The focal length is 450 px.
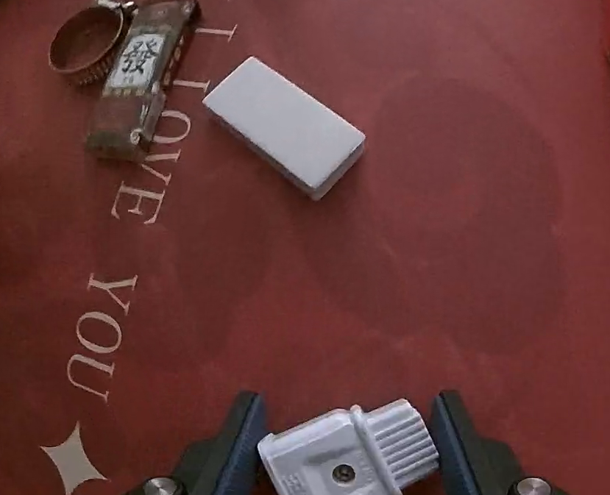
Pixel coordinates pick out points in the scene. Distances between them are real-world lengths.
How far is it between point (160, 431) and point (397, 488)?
7.3 centimetres

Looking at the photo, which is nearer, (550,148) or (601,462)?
(601,462)

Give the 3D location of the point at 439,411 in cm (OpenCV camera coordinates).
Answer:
(3.3, 4.0, 10.3)

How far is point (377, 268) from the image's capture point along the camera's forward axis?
13.2 centimetres

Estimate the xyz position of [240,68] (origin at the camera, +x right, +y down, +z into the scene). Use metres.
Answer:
(-0.022, -0.060, 0.142)

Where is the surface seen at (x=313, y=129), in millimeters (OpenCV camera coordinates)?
(2, -35, 134)

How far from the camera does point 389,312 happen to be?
5.08 inches

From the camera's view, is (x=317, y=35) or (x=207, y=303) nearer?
(x=207, y=303)

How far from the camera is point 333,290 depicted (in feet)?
0.43

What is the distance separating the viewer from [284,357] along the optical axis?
129 mm

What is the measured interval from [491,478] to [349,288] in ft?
0.23

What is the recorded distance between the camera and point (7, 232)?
0.485 feet

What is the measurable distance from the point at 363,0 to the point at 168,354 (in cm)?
14.6

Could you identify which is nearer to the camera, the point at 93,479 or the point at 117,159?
the point at 93,479

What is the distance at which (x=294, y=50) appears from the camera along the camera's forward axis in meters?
0.15

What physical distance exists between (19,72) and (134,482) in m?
0.18

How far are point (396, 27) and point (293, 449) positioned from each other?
0.14m

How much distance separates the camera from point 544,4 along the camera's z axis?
153 mm

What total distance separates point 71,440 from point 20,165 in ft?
0.35

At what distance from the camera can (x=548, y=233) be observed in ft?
0.43

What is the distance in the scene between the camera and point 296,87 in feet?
0.46
